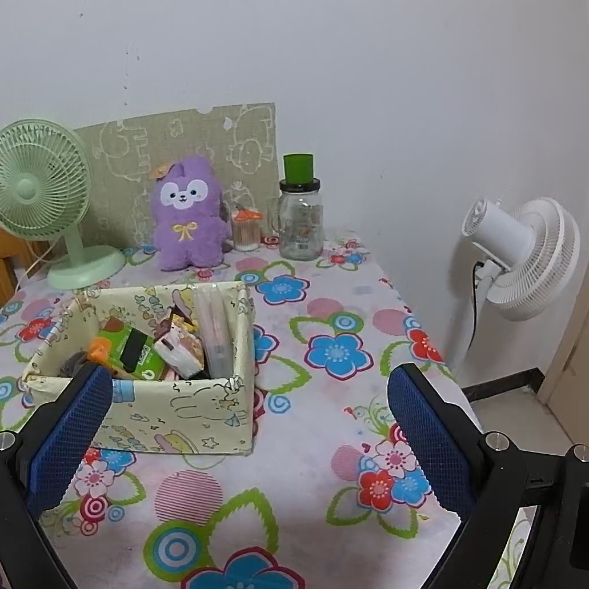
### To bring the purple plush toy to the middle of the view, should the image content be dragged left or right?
right

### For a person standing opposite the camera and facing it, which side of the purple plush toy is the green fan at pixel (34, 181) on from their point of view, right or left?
right

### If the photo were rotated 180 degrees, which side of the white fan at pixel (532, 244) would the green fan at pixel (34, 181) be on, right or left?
right

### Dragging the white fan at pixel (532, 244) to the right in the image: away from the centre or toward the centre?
away from the centre

